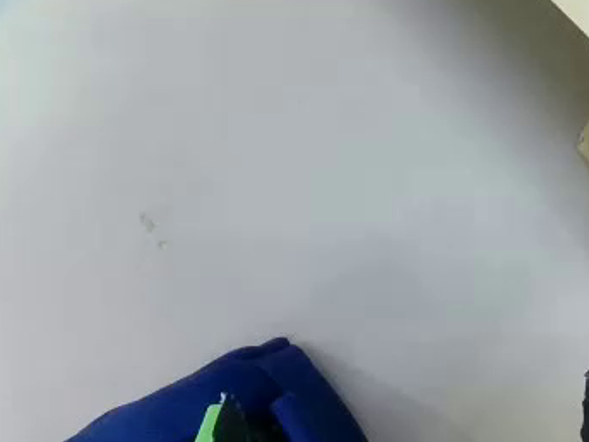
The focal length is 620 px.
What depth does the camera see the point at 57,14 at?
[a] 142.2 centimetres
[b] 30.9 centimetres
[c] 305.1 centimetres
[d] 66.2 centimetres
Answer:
b
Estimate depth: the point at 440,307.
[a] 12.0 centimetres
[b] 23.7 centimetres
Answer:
b
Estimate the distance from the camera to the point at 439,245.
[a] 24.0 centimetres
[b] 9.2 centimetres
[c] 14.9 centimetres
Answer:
a
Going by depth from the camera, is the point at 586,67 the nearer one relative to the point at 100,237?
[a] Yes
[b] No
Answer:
a
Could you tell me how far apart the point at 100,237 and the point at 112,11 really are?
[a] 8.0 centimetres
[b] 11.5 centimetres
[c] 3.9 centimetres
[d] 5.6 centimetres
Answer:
b
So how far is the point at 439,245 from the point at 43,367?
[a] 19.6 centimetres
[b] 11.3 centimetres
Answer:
a
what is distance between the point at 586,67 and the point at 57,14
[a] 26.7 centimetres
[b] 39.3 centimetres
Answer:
a
